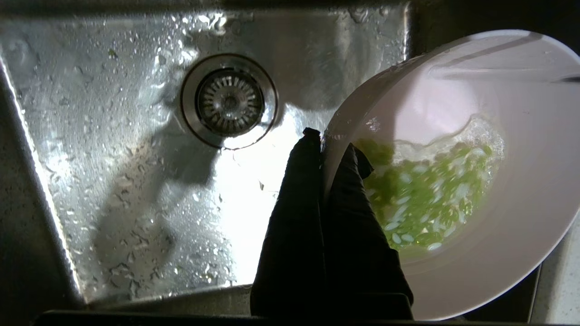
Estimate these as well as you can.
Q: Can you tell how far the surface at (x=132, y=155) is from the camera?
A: 0.363 m
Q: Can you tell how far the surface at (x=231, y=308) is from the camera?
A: 0.426 m
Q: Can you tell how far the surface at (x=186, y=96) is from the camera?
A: 0.353 m
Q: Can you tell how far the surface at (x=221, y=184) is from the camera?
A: 0.394 m
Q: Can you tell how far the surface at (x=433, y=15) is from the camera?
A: 0.305 m
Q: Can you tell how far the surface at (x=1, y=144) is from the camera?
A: 0.318 m
